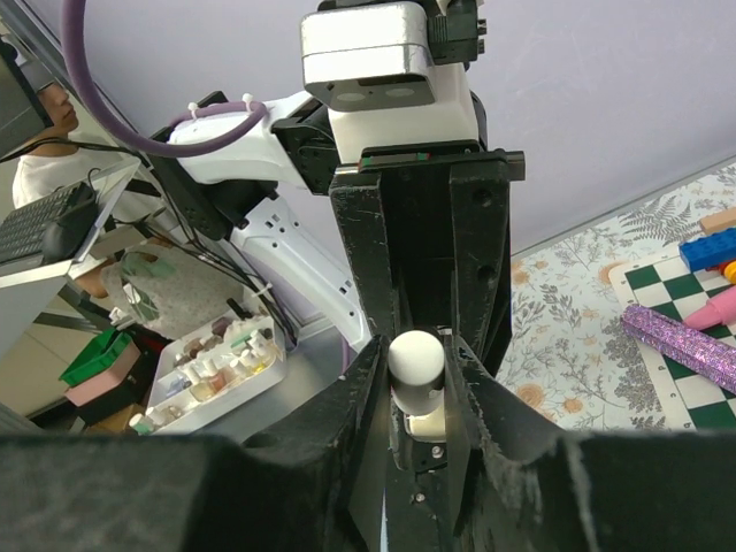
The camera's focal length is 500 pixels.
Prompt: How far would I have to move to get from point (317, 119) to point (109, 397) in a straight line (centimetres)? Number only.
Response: 235.0

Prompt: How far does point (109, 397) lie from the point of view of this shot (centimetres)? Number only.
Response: 230.0

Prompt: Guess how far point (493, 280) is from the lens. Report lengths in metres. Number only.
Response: 0.198

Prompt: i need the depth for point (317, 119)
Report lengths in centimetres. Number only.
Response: 32.1

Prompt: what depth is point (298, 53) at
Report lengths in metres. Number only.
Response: 0.693

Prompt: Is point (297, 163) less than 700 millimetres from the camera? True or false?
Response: True

